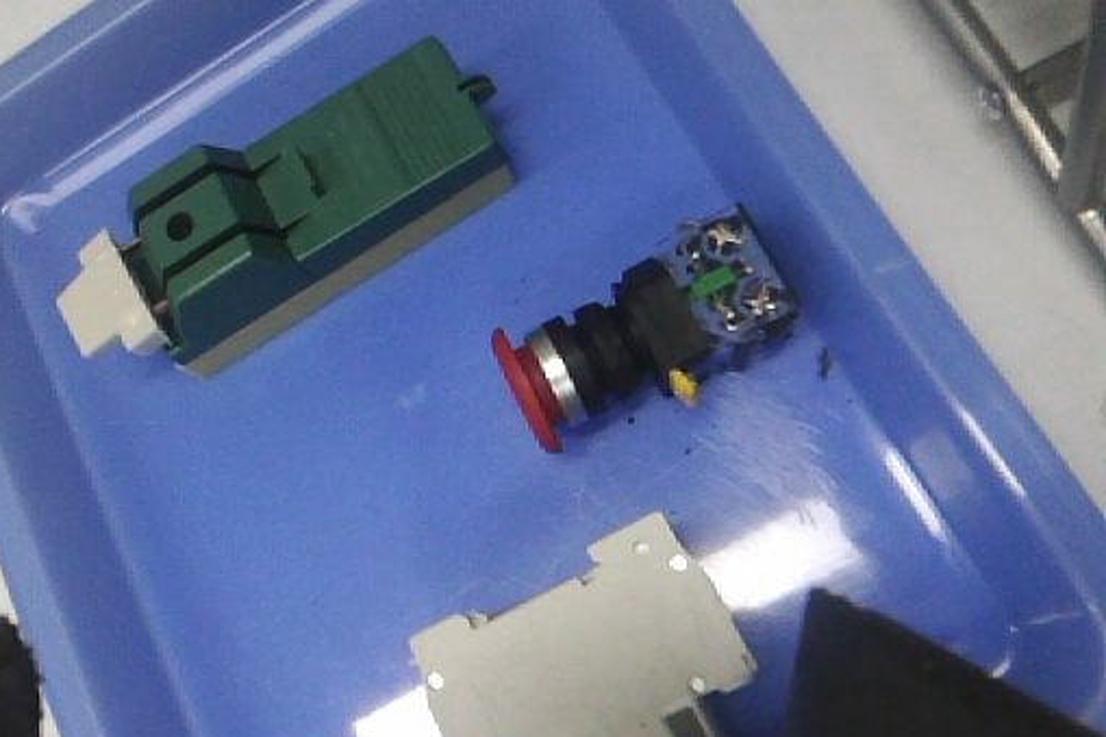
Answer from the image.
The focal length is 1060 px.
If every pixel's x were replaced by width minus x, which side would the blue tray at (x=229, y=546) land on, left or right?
right
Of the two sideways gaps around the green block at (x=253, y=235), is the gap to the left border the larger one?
no
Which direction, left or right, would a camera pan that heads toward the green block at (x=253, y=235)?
left
